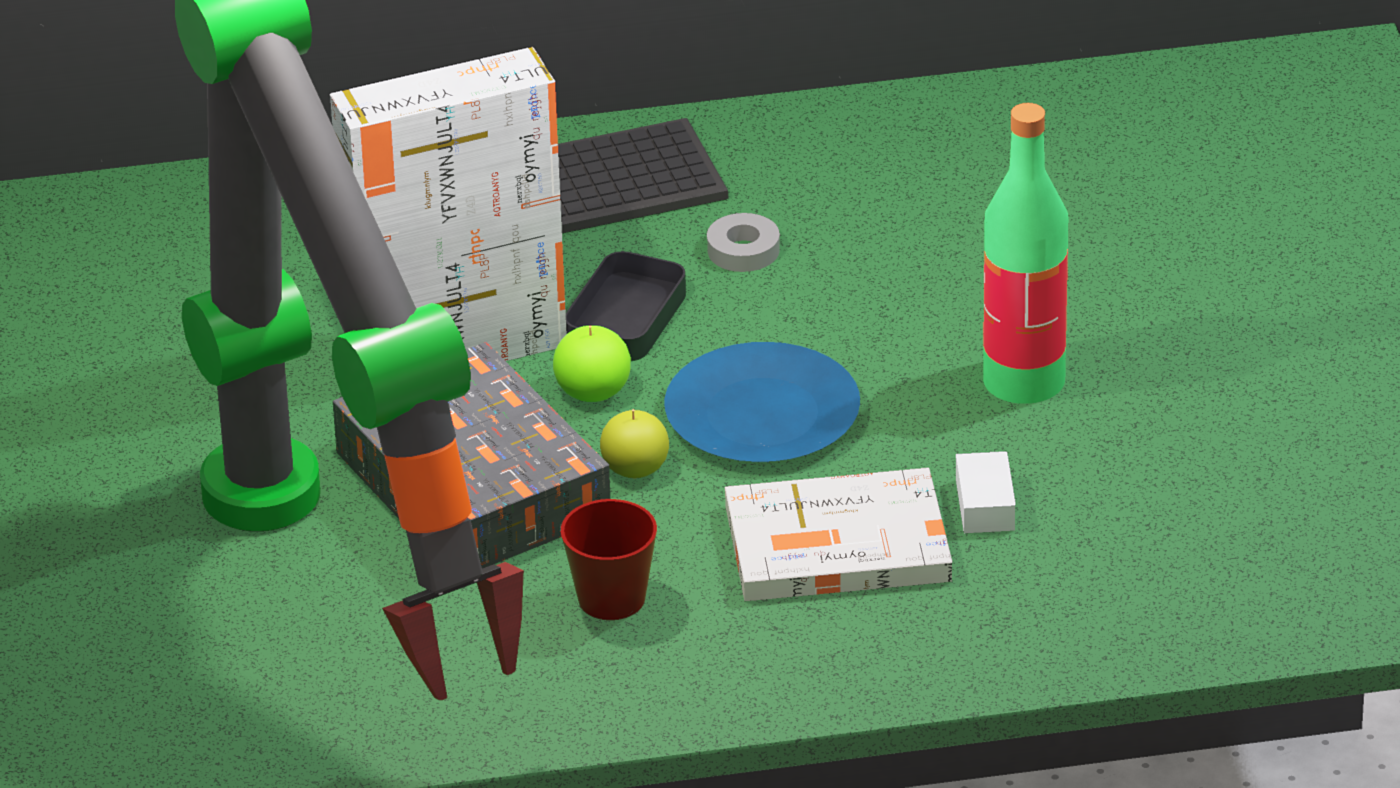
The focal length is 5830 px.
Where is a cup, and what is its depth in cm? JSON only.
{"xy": [610, 556], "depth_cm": 518.9}
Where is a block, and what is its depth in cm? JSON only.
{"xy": [985, 492], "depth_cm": 524.1}
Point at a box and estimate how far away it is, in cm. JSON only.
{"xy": [837, 534], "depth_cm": 520.7}
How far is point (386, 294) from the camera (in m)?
4.858
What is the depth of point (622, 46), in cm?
573.4
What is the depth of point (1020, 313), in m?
5.327
